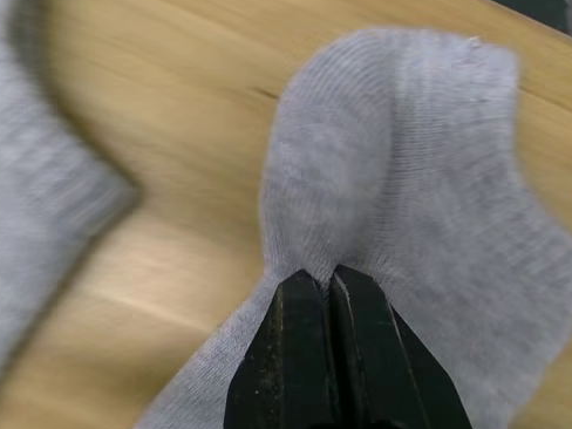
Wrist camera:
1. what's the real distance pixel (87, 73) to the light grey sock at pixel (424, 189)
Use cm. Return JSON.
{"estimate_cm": 8.1}
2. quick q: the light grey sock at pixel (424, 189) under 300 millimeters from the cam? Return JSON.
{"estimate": true}
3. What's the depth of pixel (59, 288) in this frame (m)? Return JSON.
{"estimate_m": 0.105}
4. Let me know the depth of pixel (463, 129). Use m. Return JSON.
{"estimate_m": 0.102}
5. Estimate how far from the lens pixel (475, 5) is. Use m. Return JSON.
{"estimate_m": 0.111}
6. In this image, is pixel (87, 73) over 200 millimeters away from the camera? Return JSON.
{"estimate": false}
